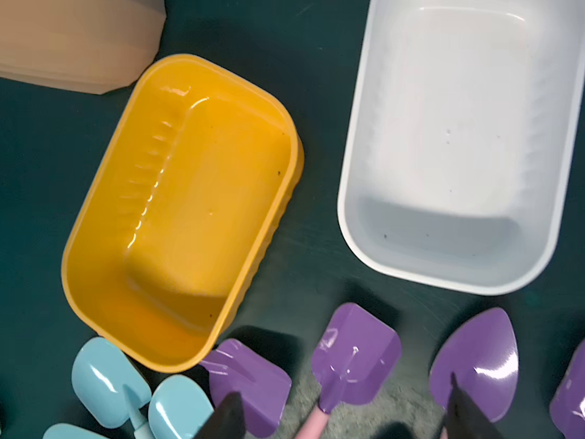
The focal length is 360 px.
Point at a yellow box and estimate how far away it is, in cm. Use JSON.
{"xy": [202, 164], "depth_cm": 37.1}
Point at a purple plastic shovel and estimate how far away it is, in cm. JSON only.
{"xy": [357, 354], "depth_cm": 33.6}
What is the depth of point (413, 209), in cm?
34.0
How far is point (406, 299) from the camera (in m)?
0.341
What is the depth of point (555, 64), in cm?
29.5
